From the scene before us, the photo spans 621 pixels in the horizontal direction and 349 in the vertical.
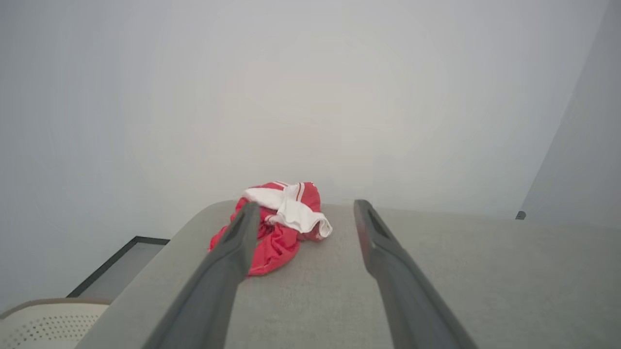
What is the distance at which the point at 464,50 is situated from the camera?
1.826 ft

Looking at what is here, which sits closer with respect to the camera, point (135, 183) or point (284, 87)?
point (284, 87)

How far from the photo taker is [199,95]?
668mm

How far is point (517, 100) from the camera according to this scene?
58.8 centimetres

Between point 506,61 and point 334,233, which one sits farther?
point 506,61

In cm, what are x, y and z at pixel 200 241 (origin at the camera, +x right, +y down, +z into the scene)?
(-20.2, 13.7, 43.6)

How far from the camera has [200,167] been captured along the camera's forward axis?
0.764 m

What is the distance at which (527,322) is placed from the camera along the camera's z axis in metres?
0.280

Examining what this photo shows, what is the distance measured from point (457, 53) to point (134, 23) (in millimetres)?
814

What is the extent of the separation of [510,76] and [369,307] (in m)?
0.642

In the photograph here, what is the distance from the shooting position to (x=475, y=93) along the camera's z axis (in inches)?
23.34

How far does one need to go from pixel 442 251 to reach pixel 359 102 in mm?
404

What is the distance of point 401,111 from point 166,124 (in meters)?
0.684

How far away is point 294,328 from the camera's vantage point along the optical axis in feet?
0.925

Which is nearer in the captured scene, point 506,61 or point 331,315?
point 331,315

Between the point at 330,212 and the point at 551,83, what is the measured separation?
644 millimetres

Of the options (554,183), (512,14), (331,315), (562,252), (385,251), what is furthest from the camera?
(554,183)

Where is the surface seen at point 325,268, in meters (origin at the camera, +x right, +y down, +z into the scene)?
(0.024, 0.154, 0.363)

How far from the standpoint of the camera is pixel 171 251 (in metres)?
0.415

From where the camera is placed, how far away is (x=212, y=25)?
58.7 centimetres

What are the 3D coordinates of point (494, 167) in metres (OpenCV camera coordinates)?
(0.530, 0.001, 0.668)

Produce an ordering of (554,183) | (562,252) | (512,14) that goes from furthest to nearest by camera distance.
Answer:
1. (554,183)
2. (512,14)
3. (562,252)

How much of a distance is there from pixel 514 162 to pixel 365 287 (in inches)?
24.64
